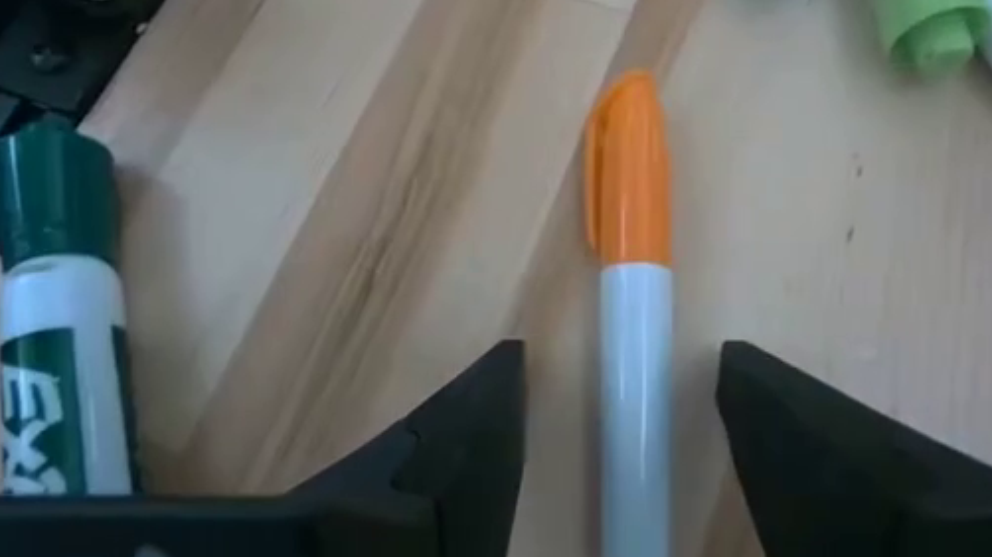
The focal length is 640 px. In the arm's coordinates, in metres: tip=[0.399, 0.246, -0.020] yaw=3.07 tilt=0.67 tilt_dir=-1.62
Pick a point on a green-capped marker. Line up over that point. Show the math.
Green-capped marker: pixel (58, 348)
Spot straight below the gripper: (625, 360)
Error right in the image ~ -0.082 m
Error up in the image ~ -0.002 m
Image right, in the arm's axes = (cos(yaw), sin(yaw)) = (cos(3.07), sin(3.07)) = (-0.997, 0.072)
Image up, in the arm's axes = (-sin(yaw), cos(yaw)) = (-0.072, -0.997)
Move = error right * image right + error up * image up = -0.082 * (-0.997, 0.072) + (-0.002) * (-0.072, -0.997) = (0.082, -0.004) m
Goal = tip + move = (0.399, 0.246) + (0.082, -0.004) = (0.481, 0.242) m
Distance to move = sqrt(0.082**2 + (-0.004)**2) = 0.082 m
Already lined up (within 0.02 m)? 0.082 >= 0.02, so no
